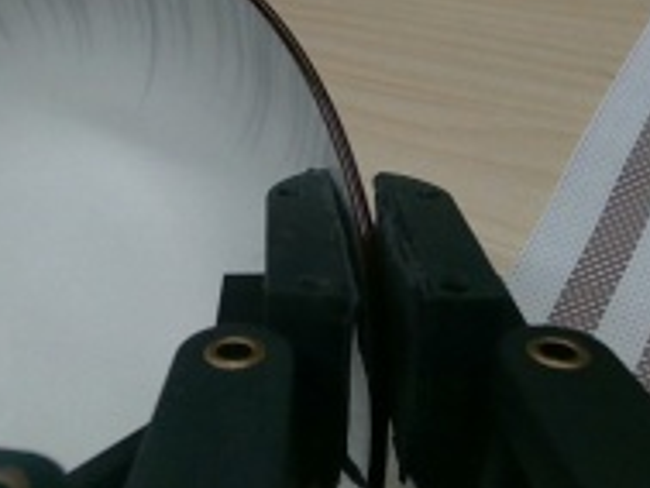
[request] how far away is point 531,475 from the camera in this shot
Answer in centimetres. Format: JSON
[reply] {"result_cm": 6.4}
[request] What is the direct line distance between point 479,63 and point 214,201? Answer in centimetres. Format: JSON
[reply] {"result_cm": 15.5}
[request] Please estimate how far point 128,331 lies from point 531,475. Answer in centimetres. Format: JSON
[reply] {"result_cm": 9.3}
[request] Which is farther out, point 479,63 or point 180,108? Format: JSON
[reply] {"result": "point 479,63"}
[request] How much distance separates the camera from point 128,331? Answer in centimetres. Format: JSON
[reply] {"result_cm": 14.0}
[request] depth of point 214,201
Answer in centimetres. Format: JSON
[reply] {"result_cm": 13.0}
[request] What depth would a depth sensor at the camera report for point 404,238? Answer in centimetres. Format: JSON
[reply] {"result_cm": 8.8}
